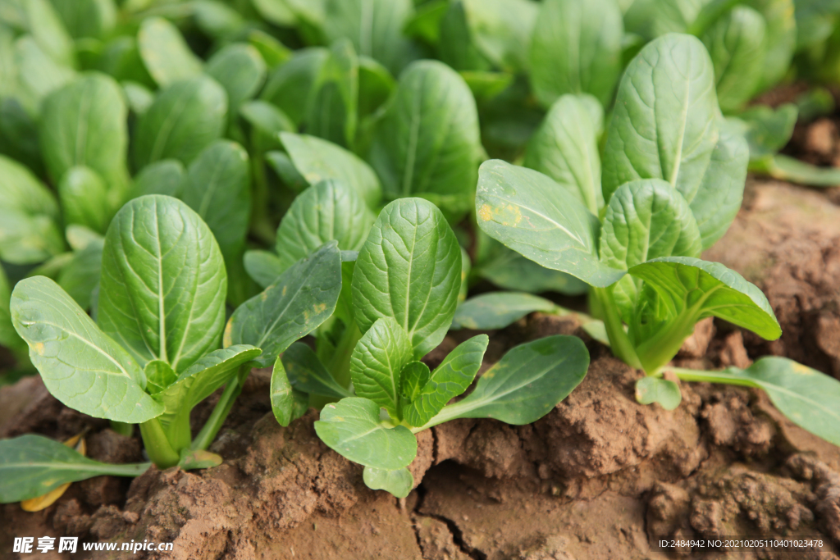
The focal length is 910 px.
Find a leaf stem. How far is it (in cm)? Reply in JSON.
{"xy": [709, 377], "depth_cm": 40.5}
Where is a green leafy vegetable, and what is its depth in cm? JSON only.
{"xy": [162, 282], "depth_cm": 37.5}
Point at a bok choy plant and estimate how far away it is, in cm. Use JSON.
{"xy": [397, 343], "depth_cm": 36.3}
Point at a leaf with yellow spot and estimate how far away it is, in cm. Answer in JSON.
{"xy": [289, 305], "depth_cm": 37.2}
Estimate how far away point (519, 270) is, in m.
0.478
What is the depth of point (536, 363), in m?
0.389
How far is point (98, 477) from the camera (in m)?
0.396
